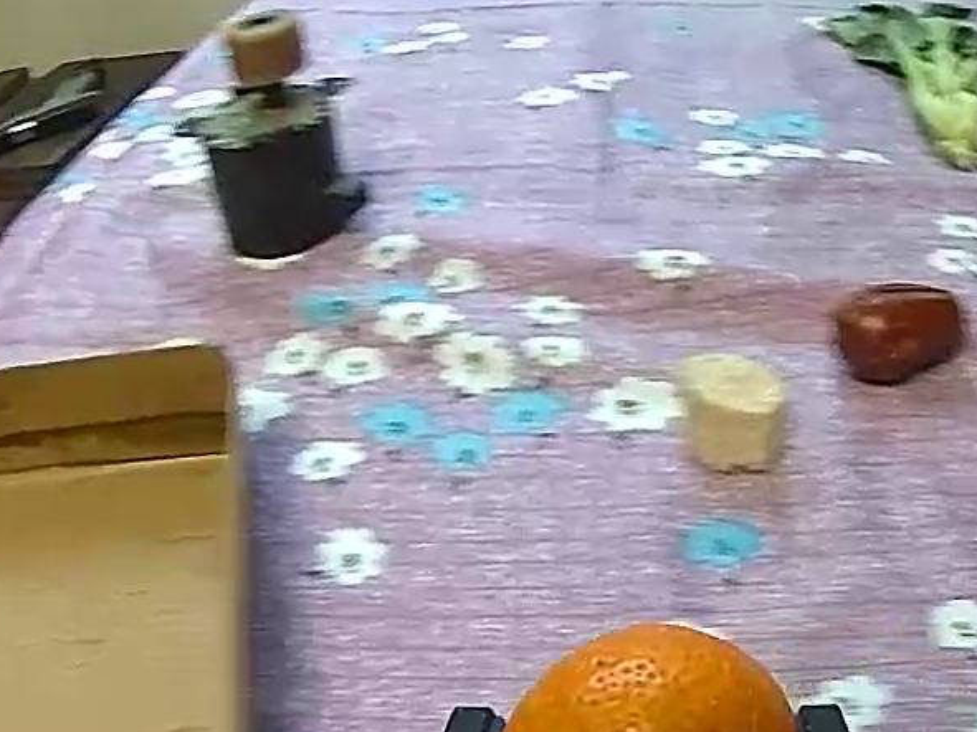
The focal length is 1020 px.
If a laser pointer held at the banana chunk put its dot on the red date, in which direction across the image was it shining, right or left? Right.
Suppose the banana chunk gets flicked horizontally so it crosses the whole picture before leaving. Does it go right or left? Left.
